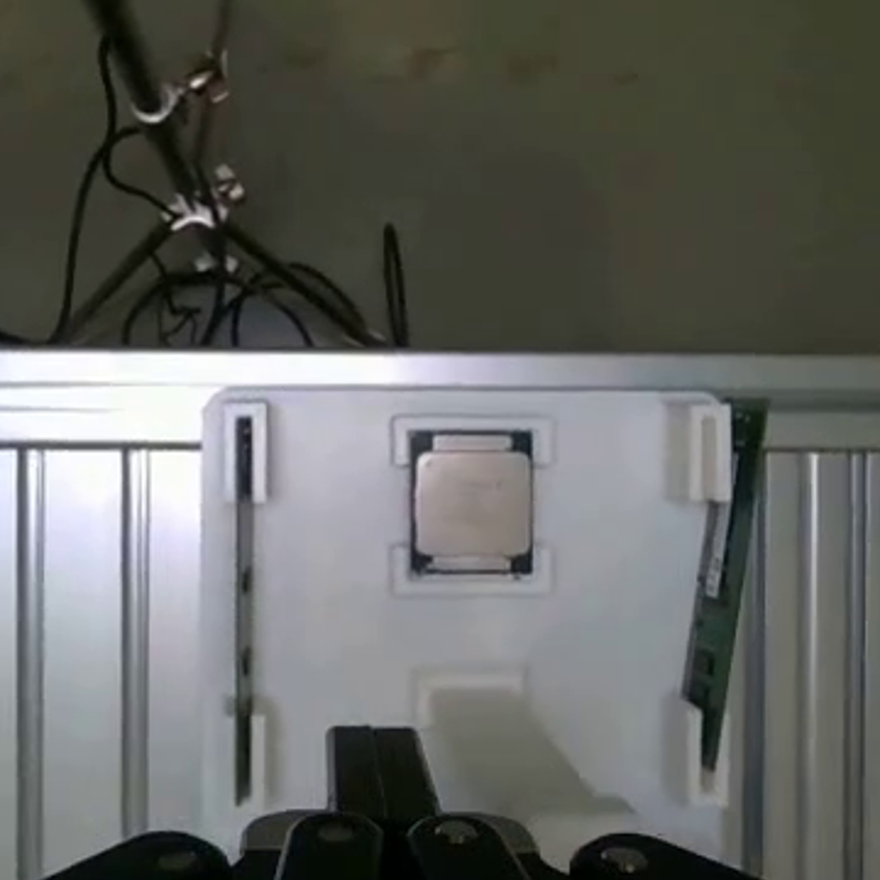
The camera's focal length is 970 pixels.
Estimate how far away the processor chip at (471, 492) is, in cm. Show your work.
Physical span ≈ 5.0 cm
Edge pixels: (471, 433), (471, 573)
Apparent span = 573 - 433 = 140 px
Depth = focal length · physical span / apparent span = 970 · 5.0 / 140 = 34.6 cm
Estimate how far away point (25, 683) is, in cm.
36.1
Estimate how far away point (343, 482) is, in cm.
35.8
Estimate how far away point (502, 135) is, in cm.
123.9
